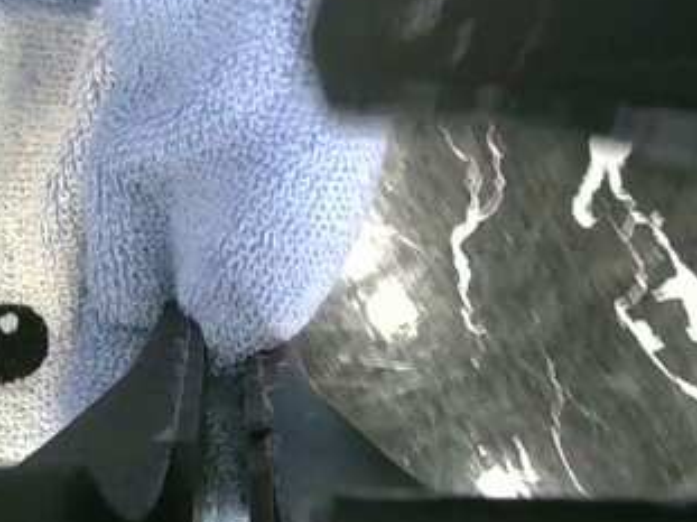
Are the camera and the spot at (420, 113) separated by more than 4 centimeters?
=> yes
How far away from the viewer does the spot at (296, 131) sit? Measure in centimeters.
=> 11.4 centimeters
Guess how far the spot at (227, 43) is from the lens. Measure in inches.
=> 4.3 inches
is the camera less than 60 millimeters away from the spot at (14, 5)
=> no
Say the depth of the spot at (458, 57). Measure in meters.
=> 0.085 meters
